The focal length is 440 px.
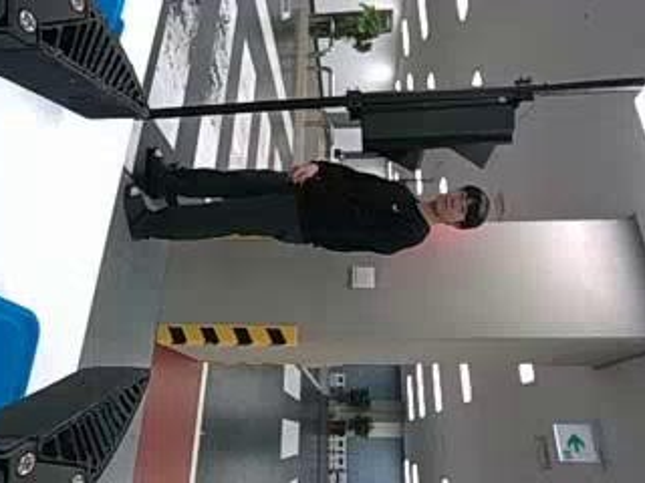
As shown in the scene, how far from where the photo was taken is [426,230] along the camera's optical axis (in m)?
2.035

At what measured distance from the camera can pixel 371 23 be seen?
8.236 meters

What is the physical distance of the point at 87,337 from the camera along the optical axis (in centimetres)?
178.2

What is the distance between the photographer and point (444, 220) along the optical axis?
2100 mm

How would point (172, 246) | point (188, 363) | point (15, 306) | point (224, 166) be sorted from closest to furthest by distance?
point (15, 306)
point (172, 246)
point (188, 363)
point (224, 166)

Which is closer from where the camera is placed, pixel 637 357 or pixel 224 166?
pixel 637 357

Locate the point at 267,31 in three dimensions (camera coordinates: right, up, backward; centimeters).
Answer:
(-73.6, 278.7, -573.0)

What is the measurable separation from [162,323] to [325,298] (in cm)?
92.8

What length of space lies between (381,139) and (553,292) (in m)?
1.222

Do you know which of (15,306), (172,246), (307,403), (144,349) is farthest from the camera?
(307,403)

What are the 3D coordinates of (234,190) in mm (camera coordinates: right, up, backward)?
(-467, 273, -2311)

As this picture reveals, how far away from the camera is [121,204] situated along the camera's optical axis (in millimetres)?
2090

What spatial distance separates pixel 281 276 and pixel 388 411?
1046.0cm

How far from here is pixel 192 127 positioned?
9.937 ft

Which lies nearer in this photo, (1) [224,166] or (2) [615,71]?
(2) [615,71]

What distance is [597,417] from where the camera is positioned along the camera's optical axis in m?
2.896

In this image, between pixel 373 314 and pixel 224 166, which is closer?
pixel 373 314

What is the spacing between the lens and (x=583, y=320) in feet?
7.391

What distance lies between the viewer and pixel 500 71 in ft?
14.872

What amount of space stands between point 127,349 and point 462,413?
567.5 cm

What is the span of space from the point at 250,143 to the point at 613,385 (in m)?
3.835

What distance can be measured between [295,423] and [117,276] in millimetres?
6408

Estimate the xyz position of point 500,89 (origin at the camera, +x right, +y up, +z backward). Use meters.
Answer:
(0.804, 0.689, -1.990)
